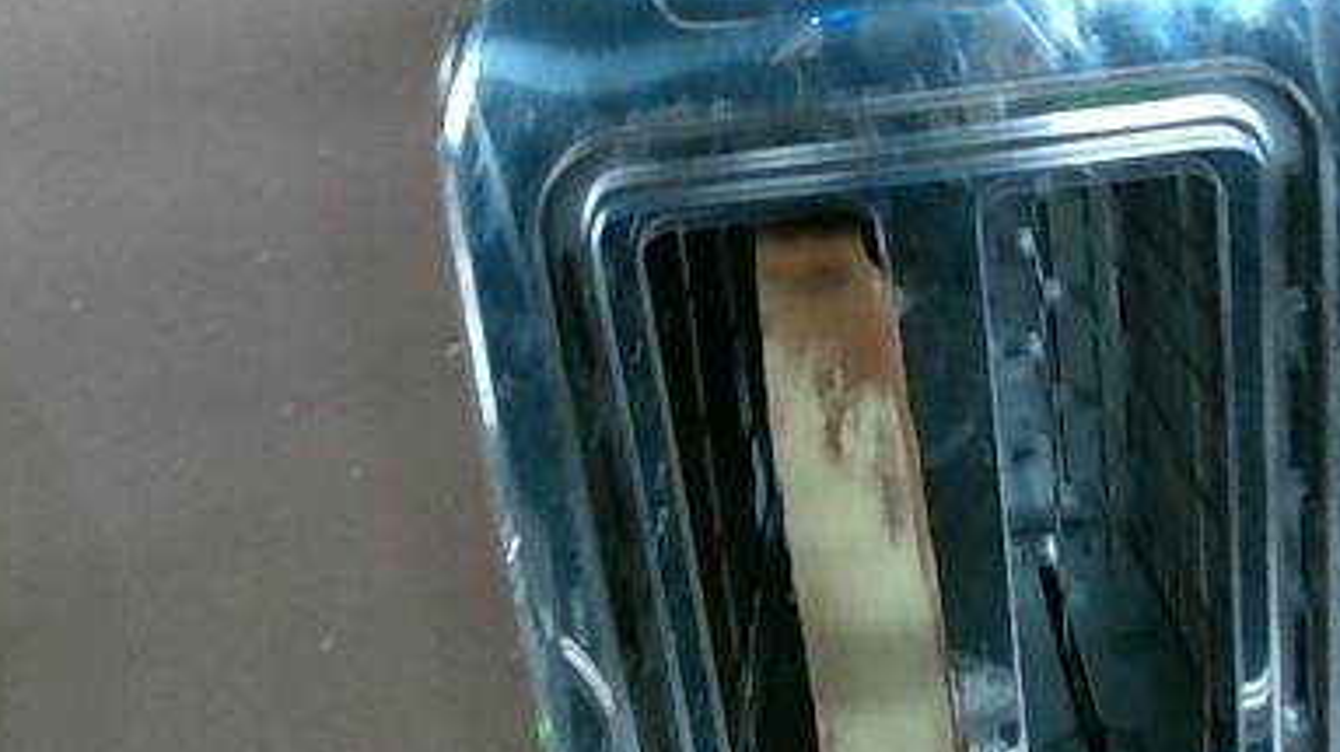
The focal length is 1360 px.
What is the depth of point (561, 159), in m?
0.201
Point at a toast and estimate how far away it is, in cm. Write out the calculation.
Location: (869, 568)
Endpoints: (796, 591), (934, 571)
Apparent size = √((934 - 796)² + (591 - 571)²) = 139 px
Real size ≈ 2.2 cm
Depth = focal length × real size / apparent size = 1360 × 2.2 / 139 = 21.5 cm
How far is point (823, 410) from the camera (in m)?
0.210
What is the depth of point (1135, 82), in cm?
19.8
